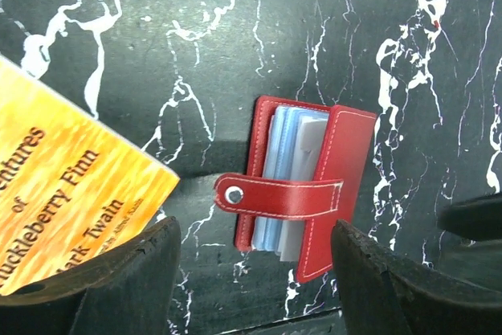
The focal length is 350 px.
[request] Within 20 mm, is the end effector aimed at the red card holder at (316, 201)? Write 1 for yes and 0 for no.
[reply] 0
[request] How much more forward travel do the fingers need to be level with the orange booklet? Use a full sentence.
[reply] Along where the gripper points, the separation between its tips and the orange booklet is 22 mm.
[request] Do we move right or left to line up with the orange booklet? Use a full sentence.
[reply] Relative to the gripper, the orange booklet is on the left.
